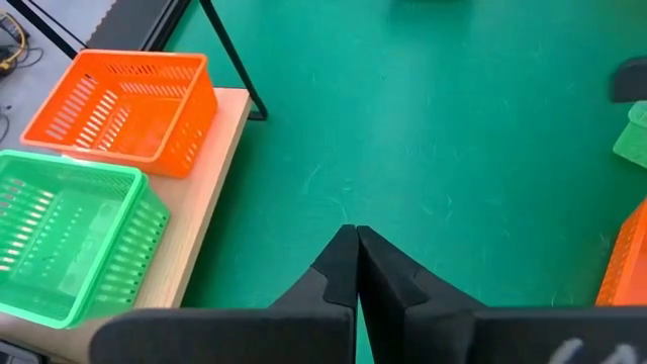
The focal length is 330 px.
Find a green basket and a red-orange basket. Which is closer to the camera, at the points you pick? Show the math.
Green basket: pixel (84, 212), depth ~ 31.0 cm
Red-orange basket: pixel (126, 111), depth ~ 36.3 cm
Compare the depths: 31.0 < 36.3
Closer: green basket
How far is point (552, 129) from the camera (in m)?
0.314
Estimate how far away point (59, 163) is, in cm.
26.4
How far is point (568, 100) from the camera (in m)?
0.324
